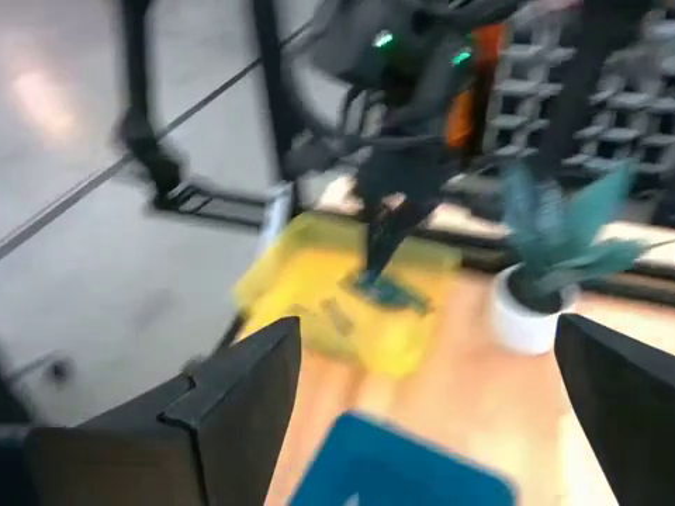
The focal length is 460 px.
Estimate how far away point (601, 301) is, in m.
0.65
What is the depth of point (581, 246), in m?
0.51
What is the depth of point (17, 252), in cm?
193.9
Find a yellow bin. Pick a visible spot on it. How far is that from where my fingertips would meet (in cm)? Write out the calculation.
Where the fingertips would meet: pixel (427, 331), depth ≈ 10.9 cm
Yellow bin: pixel (352, 304), depth ≈ 64.4 cm
Ahead = object depth - fingertip depth = 64.4 - 10.9 = 53.5 cm
Right of the fingertips ≈ -5.4 cm
Down from the fingertips ≈ 5.2 cm
Distance = sqrt(ahead^2 + right^2 + down^2) = sqrt(53.5^2 + (-5.4)^2 + 5.2^2) = 54.0 cm
